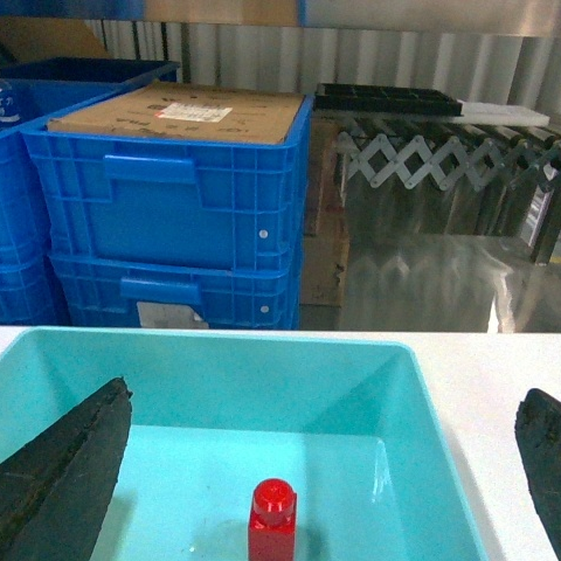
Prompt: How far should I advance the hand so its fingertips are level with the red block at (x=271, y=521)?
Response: 0.103 meters

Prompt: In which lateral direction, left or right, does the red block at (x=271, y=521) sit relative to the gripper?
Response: left

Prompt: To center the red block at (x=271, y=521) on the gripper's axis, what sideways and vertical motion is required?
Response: left by 0.015 meters and down by 0.198 meters

